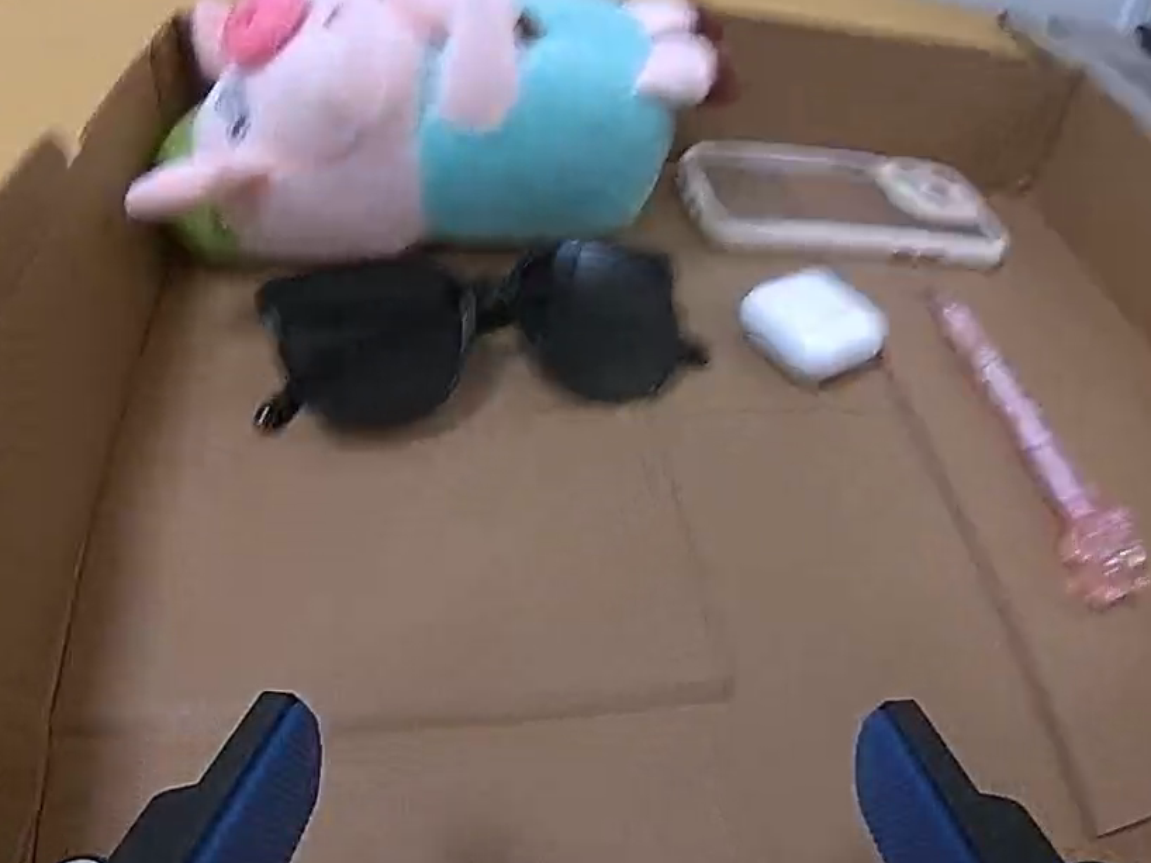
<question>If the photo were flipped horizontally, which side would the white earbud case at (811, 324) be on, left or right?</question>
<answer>left</answer>
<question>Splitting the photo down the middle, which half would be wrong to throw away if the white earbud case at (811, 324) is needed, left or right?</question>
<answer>right</answer>
